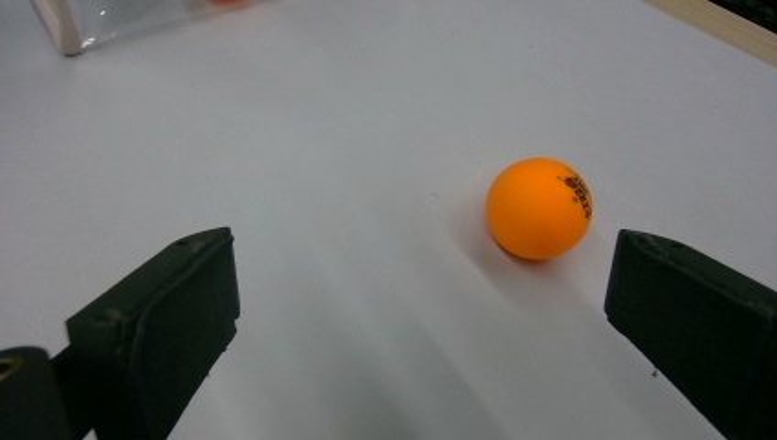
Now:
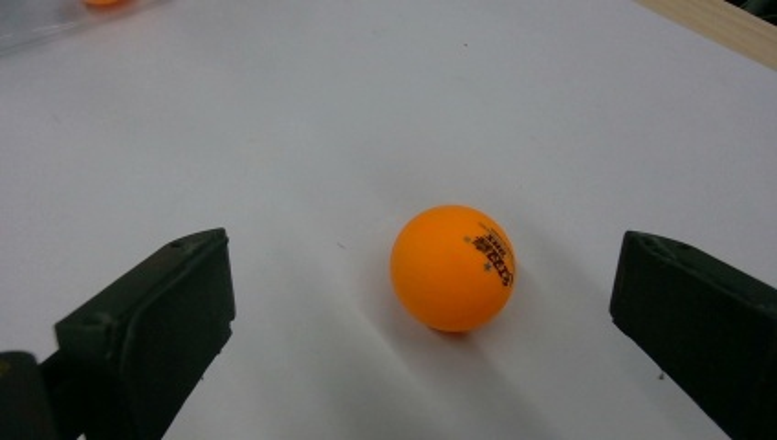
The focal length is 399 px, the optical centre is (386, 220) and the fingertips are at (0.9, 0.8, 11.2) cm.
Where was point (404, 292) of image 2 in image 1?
[498, 224]
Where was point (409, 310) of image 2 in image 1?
[500, 241]
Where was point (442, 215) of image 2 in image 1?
[532, 164]
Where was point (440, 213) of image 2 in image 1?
[530, 164]
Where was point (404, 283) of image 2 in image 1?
[498, 217]
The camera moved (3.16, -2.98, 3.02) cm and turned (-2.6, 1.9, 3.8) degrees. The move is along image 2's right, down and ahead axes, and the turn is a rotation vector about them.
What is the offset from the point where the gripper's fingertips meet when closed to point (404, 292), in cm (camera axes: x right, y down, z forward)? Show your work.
Match in image 1: (498, 224)
Lens distortion: small
Corrected for the turn = (498, 224) rotated by (2.6, -1.9, -3.8) degrees = (483, 199)
Shift in y = 199 − 292 = -93 px
Pixels from centre = 199 − 220 = -21 px
Depth = (focal length × move down − pixels from centre × move ahead) / shift = (399 × (-2.98) − (-21) × 3.02) / (-93) = (-1189.02 − (-63.42)) / (-93) = -1125.6 / (-93) = 12.1 cm
Right of the camera = (x − centre x) × depth / focal length = (404 − 386) × 12.1 / 399 = 0.5 cm
Down from the camera = (y − centre y) × depth / focal length = (292 − 220) × 12.1 / 399 = 2.2 cm
From the fingertips = (right, down, depth) − fingertips = (0.5, 2.2, 12.1) − (0.9, 0.8, 11.2) = (-0.4, 1.4, 0.9) cm
Between the fingers? maybe
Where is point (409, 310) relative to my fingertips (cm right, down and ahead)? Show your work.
Match in image 1: (500, 241)
Lens distortion: small
Corrected for the turn = (500, 241) rotated by (2.6, -1.9, -3.8) degrees = (486, 216)
Shift in y = 216 − 310 = -94 px
Pixels from centre = 216 − 220 = -4 px
Depth = (focal length × move down − pixels from centre × move ahead) / shift = (399 × (-2.98) − (-4) × 3.02) / (-94) = (-1189.02 − (-12.08)) / (-94) = -1176.94 / (-94) = 12.5 cm
Right of the camera = (x − centre x) × depth / focal length = (409 − 386) × 12.5 / 399 = 0.7 cm
Down from the camera = (y − centre y) × depth / focal length = (310 − 220) × 12.5 / 399 = 2.8 cm
From the fingertips = (right, down, depth) − fingertips = (0.7, 2.8, 12.5) − (0.9, 0.8, 11.2) = (-0.2, 2.0, 1.3) cm
Between the fingers? no
